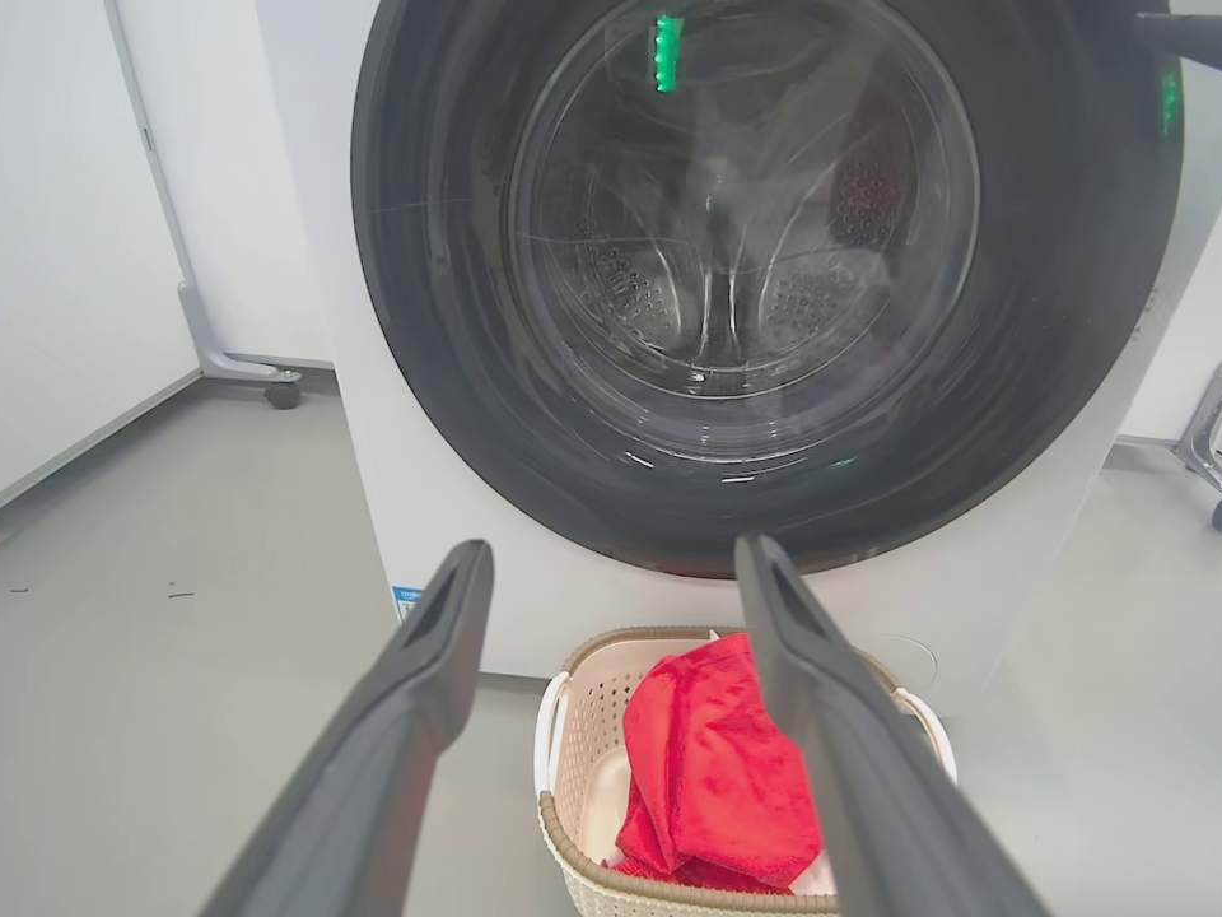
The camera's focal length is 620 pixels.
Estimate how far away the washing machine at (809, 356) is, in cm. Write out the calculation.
Physical size ≈ 58.9 cm
Edge pixels: (336, 356), (1147, 356)
Size in the image = 1147 - 336 = 811 px
Distance from the camera = focal length * physical size / size in the image = 620 * 58.9 / 811 = 45.0 cm
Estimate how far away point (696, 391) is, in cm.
48.7
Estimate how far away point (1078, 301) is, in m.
0.366
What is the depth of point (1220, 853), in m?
0.617
